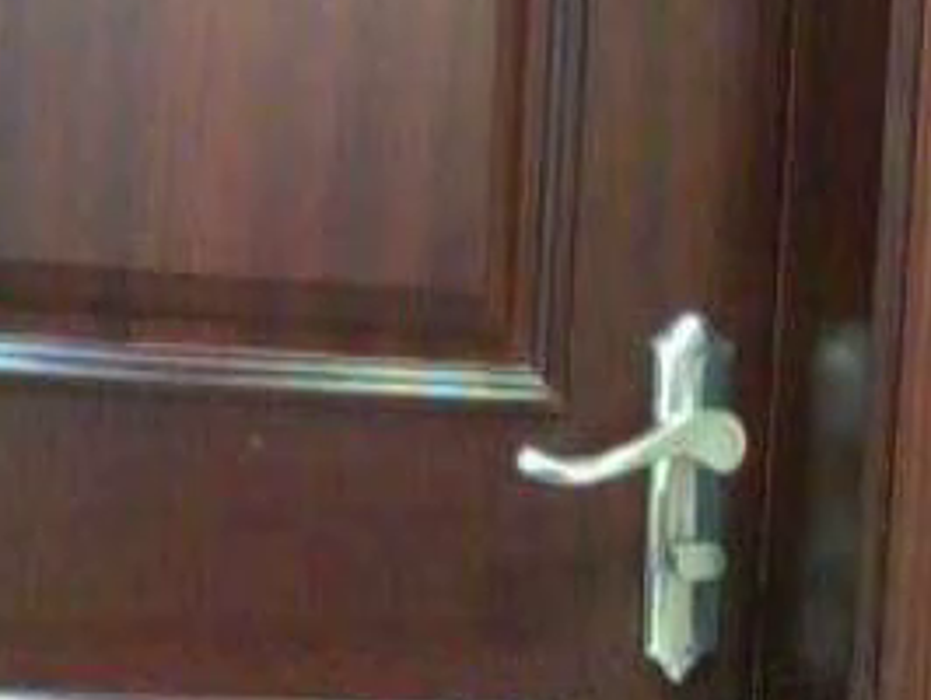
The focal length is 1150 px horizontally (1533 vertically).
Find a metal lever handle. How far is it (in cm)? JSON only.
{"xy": [712, 439], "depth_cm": 60.4}
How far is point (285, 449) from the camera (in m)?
0.635
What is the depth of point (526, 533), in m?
0.645
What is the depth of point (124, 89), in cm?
62.1
